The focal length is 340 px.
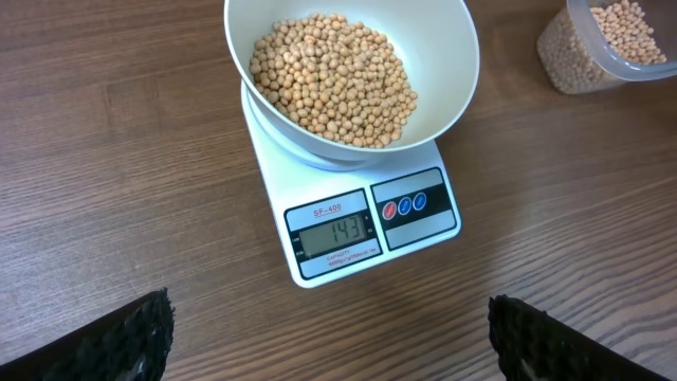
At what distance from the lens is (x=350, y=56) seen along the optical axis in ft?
0.88

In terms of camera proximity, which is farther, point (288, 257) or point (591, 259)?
point (591, 259)

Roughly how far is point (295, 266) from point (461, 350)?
0.16m

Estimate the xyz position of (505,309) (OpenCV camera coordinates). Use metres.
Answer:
(0.046, 0.033, 0.095)

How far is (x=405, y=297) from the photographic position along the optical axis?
0.936 feet

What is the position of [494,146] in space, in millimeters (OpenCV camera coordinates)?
(155, -45, 342)

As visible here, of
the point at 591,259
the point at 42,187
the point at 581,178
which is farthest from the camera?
the point at 581,178

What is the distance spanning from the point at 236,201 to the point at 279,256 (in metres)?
0.06

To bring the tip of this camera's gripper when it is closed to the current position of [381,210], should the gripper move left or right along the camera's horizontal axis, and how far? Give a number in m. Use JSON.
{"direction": "right", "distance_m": 0.035}

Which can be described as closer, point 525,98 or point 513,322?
point 513,322

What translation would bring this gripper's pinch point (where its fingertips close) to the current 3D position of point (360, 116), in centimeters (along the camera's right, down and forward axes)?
(1.6, -8.8, 15.3)

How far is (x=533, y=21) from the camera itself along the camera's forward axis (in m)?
0.40

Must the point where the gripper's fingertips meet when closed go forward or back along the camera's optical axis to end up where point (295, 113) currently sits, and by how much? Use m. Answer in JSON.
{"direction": "forward", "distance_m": 0.137}

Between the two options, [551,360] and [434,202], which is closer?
[551,360]

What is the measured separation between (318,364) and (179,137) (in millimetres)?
209

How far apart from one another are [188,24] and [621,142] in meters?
0.47

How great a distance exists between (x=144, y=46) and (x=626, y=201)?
19.58 inches

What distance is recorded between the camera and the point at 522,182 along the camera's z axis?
339mm

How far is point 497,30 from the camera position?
0.38 meters

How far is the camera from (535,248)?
325 mm

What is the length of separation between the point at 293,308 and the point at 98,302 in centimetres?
13.5

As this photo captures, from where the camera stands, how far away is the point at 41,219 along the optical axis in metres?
0.24

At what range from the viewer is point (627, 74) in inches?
12.19

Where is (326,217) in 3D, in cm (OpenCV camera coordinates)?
(-1.0, 2.0, 26.6)

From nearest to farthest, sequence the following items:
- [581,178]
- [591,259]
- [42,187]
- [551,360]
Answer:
1. [551,360]
2. [42,187]
3. [591,259]
4. [581,178]

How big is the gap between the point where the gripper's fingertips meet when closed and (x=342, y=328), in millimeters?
188

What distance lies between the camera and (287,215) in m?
0.26
